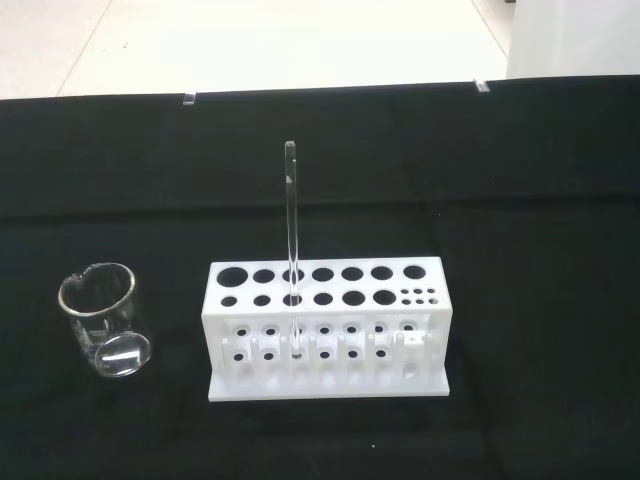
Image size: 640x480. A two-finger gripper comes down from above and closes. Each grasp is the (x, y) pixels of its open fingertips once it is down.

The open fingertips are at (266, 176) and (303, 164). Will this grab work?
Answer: Yes

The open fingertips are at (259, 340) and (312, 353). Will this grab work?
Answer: No

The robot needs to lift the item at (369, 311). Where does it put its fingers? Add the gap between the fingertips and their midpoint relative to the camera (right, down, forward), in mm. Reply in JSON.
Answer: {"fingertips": [[264, 167], [325, 176]], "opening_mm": 51, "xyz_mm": [-23, -56, 492]}

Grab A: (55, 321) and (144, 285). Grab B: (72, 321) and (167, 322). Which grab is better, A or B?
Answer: A

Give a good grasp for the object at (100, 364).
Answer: [[55, 325], [150, 291]]

